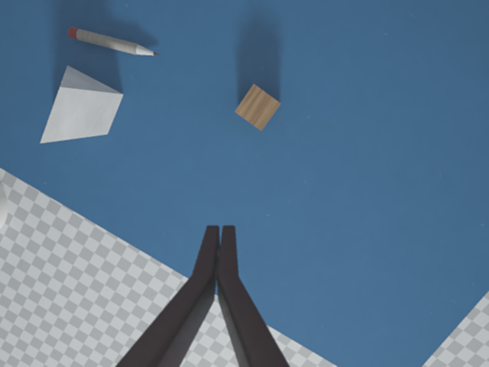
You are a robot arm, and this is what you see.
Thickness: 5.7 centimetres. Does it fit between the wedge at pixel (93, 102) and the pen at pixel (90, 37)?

No

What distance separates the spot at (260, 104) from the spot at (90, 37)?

18.1 centimetres

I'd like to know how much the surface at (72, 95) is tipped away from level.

90 deg

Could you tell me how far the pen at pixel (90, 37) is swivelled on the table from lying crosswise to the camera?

14 deg

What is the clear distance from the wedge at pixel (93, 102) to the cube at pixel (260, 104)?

12.1 centimetres

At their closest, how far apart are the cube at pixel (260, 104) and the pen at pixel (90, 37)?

9.5 centimetres

